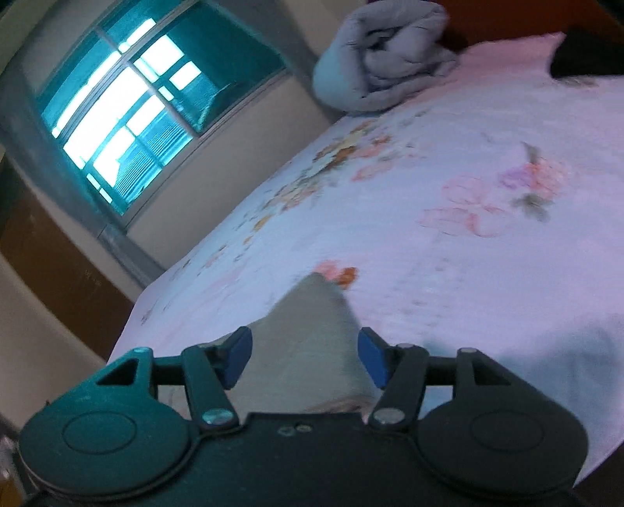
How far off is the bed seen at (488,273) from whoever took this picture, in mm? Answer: That's 199mm.
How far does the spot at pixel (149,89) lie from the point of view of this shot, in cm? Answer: About 144.0cm from the camera.
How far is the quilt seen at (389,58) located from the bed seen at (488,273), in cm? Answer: Somewhere around 81.4cm.
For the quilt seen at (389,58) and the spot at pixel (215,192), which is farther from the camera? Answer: the spot at pixel (215,192)
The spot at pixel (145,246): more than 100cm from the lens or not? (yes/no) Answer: Yes.
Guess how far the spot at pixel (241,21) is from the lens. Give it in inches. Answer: 48.3in from the camera.
